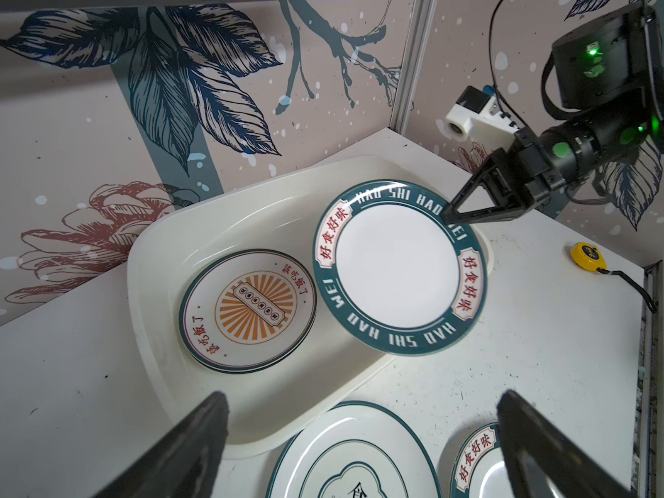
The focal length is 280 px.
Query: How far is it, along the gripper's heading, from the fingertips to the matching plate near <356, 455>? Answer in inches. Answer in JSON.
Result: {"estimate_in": 4.8}
